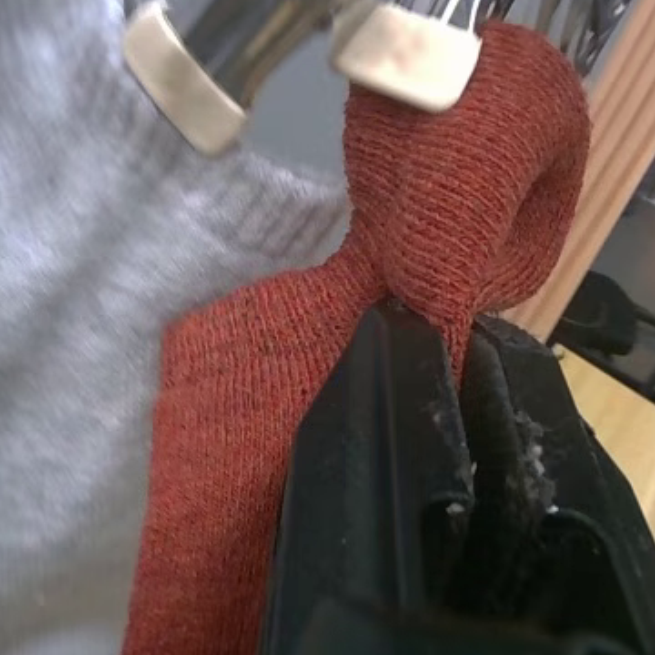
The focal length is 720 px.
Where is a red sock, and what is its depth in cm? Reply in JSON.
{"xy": [463, 193], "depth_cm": 8.7}
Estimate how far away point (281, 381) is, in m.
0.094
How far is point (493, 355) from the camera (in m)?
0.082
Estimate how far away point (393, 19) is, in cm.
9.3
